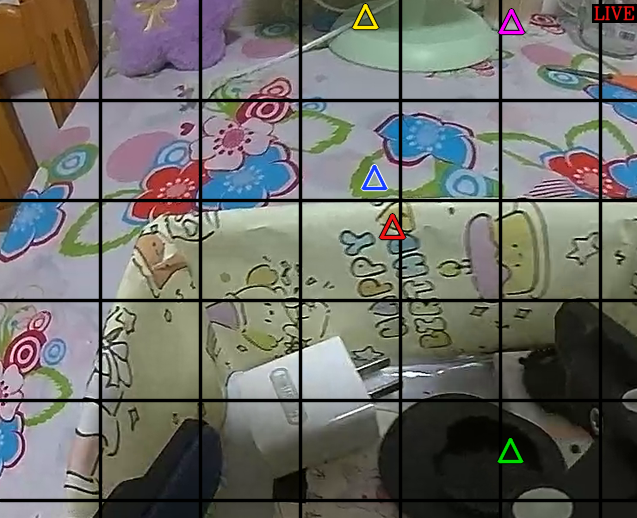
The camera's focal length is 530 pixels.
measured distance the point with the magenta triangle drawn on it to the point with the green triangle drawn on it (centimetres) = 51
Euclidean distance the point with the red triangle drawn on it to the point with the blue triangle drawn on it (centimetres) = 17
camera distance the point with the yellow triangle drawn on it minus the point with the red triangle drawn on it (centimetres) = 30
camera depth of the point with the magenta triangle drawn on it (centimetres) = 53
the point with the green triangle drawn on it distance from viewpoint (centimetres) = 17
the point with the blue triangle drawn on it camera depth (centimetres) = 35
